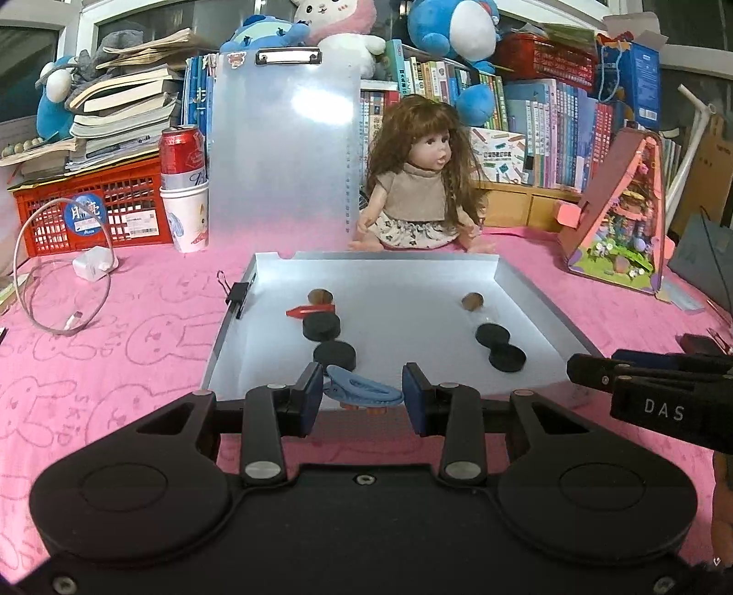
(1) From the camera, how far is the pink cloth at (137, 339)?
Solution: Around 274 mm
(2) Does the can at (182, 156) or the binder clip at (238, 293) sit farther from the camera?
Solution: The can
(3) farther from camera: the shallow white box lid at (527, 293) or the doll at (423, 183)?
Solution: The doll
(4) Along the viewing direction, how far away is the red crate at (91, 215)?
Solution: Around 450 mm
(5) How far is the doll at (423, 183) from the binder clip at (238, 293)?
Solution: Around 315 mm
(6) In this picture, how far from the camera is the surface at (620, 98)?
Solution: Around 532 mm
